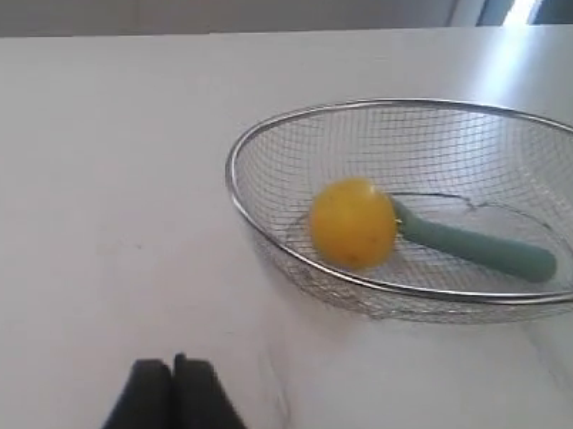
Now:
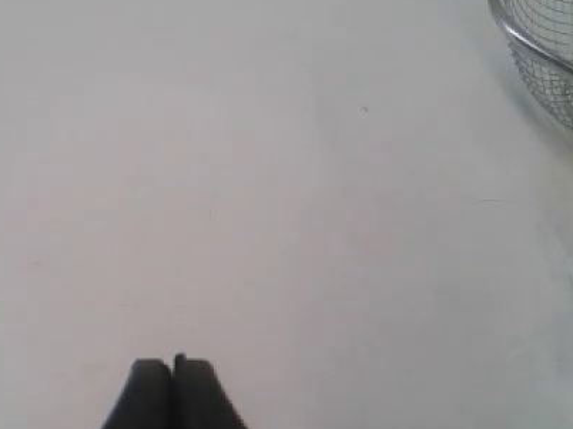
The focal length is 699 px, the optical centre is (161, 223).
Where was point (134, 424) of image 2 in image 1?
on the gripper
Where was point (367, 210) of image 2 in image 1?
[134, 349]
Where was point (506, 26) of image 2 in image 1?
[233, 197]
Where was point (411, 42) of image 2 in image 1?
[176, 193]
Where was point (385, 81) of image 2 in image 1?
[154, 230]
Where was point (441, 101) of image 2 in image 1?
[195, 249]
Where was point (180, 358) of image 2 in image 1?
on the gripper
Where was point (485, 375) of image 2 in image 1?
out of view
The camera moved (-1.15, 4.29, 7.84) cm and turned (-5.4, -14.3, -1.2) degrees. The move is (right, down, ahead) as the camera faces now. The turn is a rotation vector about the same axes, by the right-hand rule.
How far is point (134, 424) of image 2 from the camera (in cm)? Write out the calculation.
In image 1: it moves with the camera, so can't triangulate
Depth by eye ≈ 9.2 cm
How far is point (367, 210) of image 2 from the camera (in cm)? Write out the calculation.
In image 1: (134, 349)
Lens distortion: small
Without the rotation = (134, 349) rotated by (5.4, 14.3, 1.2) degrees = (308, 285)
Disparity in y = 285 - 210 = 75 px
Pixels from centre = 285 - 223 = 62 px
Depth = (focal length × move down - pixels from centre × move ahead) / disparity = (699 × 4.29 - 62 × 7.84) / 75 = (2998.71 - 486.08) / 75 = 2512.63 / 75 = 33.5 cm
